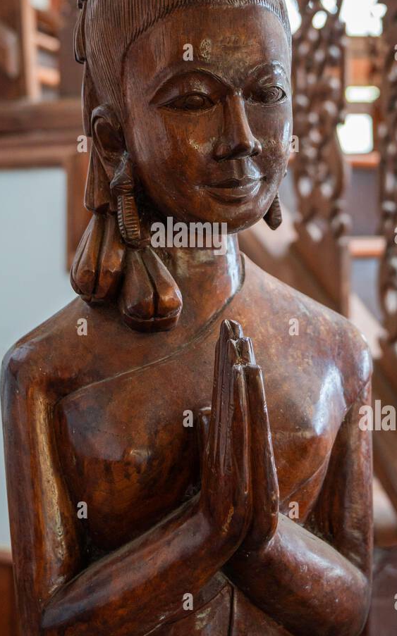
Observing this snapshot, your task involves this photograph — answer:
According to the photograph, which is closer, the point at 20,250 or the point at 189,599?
the point at 189,599

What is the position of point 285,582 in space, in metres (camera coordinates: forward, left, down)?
(1.17, -0.10, 0.30)

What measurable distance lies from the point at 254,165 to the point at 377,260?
169cm

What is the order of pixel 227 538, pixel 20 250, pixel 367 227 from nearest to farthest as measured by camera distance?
1. pixel 227 538
2. pixel 20 250
3. pixel 367 227

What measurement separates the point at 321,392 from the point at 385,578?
3.75 ft

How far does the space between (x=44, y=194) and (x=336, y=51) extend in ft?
2.50

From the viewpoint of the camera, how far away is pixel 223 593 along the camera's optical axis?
121cm

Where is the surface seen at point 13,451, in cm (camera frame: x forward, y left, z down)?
(121, 22, 16)

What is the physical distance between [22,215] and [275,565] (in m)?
1.50

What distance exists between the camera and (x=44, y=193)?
2438 mm

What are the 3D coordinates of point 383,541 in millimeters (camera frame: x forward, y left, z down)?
(2112, -376, 454)

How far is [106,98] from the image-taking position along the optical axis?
47.4 inches

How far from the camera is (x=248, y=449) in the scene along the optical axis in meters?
1.07

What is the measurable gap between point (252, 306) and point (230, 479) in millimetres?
268

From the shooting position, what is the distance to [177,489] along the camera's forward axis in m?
1.19

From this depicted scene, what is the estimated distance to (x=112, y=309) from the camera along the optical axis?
4.05 ft

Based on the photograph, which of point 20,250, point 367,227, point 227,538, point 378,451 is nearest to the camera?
point 227,538

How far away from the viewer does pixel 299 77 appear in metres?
2.24

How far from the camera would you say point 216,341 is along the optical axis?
1.23 meters

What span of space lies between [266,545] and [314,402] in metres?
0.19

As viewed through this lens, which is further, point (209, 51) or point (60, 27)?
point (60, 27)

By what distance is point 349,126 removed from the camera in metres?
6.28
